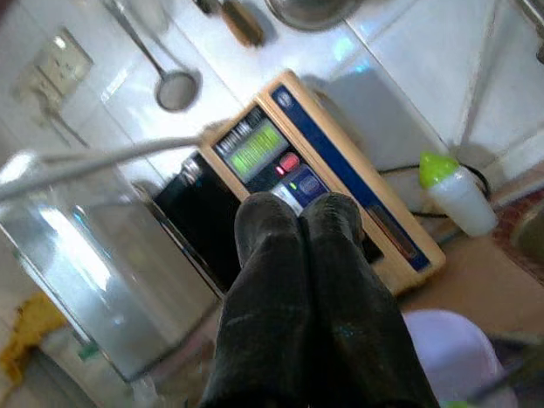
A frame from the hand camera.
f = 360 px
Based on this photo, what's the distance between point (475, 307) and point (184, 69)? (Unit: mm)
517 mm
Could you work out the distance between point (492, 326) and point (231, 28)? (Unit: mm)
490 mm
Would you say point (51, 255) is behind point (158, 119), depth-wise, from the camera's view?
no
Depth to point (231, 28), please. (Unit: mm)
517 mm
